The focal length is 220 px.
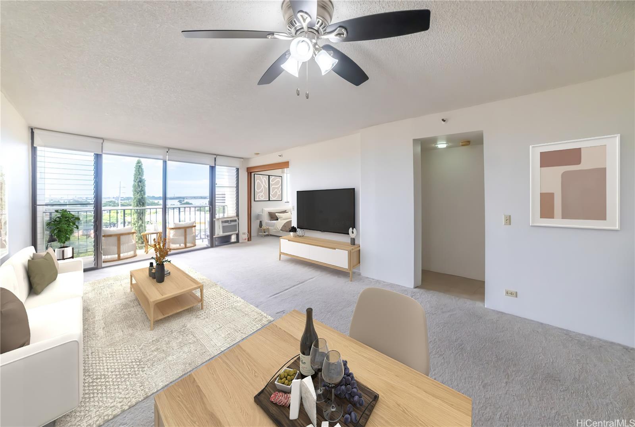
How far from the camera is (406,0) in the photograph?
4.18 feet

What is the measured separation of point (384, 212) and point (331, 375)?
9.67 ft

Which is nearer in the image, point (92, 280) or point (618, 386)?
point (618, 386)

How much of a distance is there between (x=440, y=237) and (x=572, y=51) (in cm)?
278

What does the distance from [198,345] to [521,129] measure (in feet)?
13.0

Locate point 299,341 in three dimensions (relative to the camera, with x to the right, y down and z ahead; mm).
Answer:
(-93, 657, 1139)

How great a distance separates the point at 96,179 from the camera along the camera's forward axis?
4117 millimetres

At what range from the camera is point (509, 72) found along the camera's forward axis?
197 cm

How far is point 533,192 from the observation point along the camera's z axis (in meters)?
2.38

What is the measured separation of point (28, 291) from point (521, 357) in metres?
4.68

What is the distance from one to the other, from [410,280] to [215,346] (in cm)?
260

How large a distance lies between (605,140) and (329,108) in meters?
2.68

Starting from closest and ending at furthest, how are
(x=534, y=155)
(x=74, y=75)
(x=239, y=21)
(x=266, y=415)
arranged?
(x=266, y=415)
(x=239, y=21)
(x=74, y=75)
(x=534, y=155)

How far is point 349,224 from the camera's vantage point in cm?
399

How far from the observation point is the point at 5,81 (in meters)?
2.05

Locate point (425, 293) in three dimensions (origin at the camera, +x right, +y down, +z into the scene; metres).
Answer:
(1.49, 1.11, 3.06)

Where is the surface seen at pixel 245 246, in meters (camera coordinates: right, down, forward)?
(-1.98, 0.90, 6.12)

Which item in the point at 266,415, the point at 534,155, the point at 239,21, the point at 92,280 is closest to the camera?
the point at 266,415

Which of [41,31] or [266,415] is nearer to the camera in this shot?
[266,415]

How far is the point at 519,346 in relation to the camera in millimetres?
2002

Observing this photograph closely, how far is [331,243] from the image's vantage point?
4031 millimetres

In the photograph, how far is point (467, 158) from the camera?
11.6 feet

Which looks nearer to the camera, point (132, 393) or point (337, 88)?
point (132, 393)
